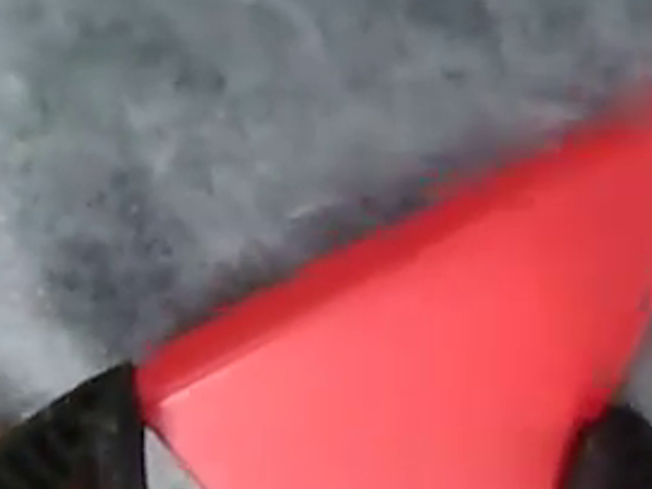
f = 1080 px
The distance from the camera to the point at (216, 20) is 102 millimetres.
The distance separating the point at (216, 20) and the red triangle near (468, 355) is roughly 43 millimetres.
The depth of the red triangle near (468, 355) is 113 millimetres.
